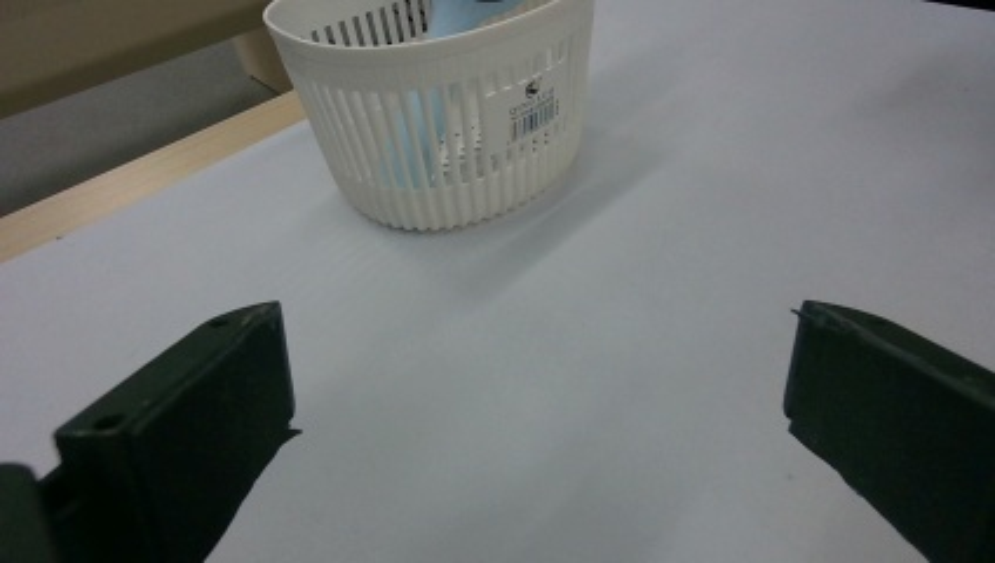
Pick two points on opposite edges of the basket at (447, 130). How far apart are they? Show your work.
Physical size ~ 13.7 cm
Opposite edges: (308, 116), (583, 116)
Size in the image = 583 - 308 = 275 px
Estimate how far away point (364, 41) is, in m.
0.280
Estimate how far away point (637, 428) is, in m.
0.193
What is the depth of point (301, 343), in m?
0.233
